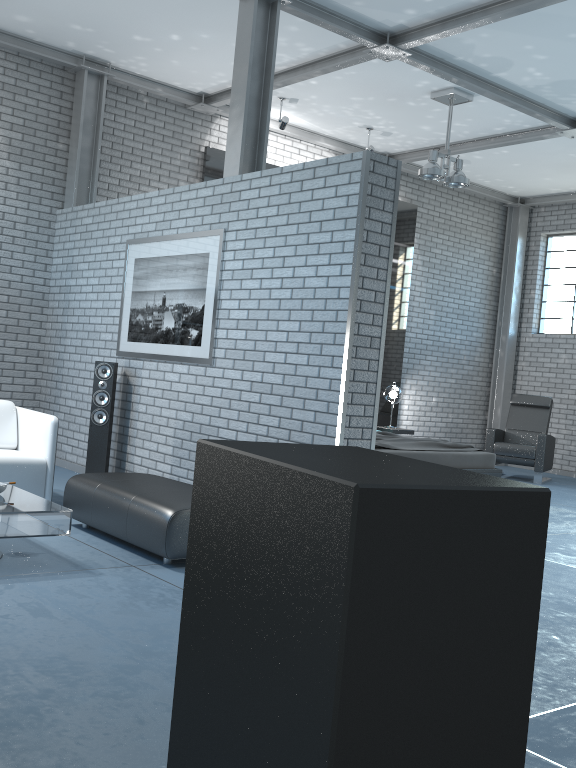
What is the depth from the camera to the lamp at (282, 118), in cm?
949.4
